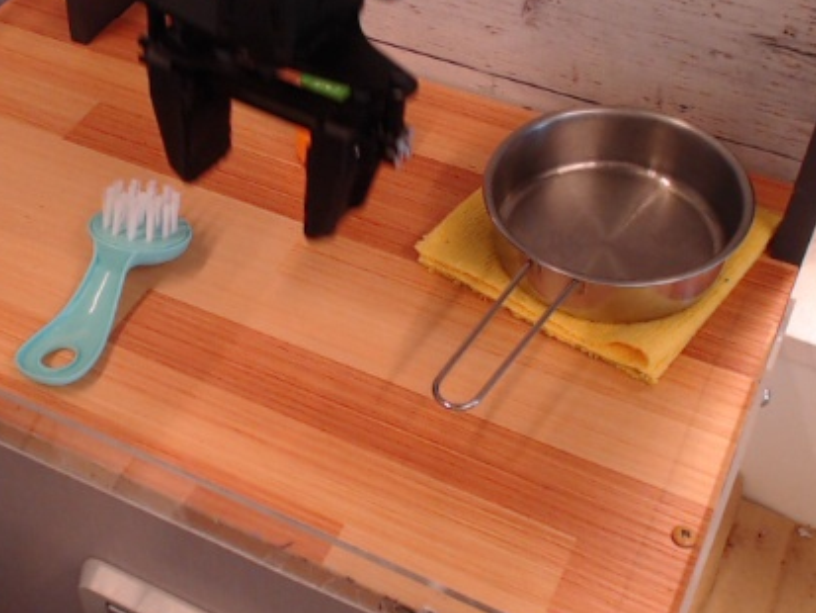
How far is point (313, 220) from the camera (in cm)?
39.5
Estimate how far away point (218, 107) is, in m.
0.421
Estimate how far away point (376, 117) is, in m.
0.372
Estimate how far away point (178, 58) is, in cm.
39.3
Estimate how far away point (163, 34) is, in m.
0.394
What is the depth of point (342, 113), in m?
0.370
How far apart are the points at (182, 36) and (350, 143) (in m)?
0.071
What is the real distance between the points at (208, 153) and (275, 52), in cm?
7.3
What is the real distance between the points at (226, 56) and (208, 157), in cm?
4.5
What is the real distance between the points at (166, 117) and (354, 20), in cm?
7.1
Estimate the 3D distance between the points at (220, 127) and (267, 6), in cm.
8.0
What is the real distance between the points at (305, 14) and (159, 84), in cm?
6.2
